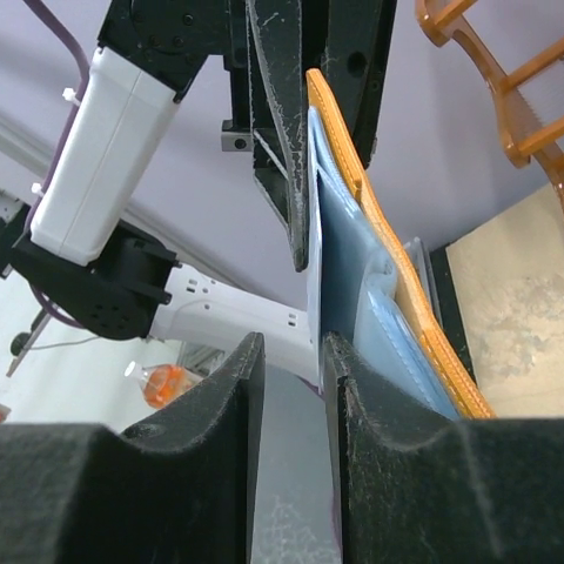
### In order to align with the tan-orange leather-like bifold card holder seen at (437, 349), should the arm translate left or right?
right

